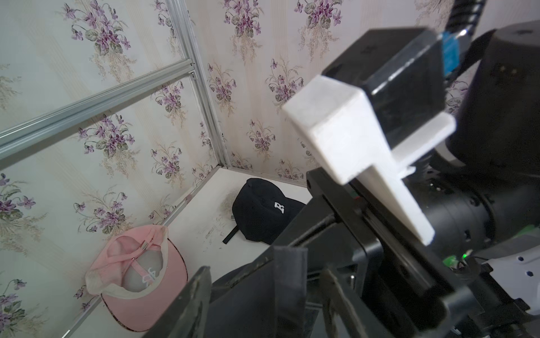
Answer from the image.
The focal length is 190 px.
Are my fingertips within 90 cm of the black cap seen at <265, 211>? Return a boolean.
true
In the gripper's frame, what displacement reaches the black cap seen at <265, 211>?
left by 0.3 cm, down by 24.6 cm, forward by 34.4 cm
